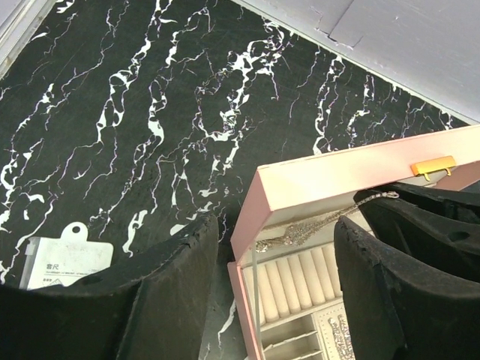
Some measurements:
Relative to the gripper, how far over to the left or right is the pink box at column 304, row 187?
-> Right 1.7 centimeters.
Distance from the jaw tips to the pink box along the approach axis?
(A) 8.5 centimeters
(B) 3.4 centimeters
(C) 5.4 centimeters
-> B
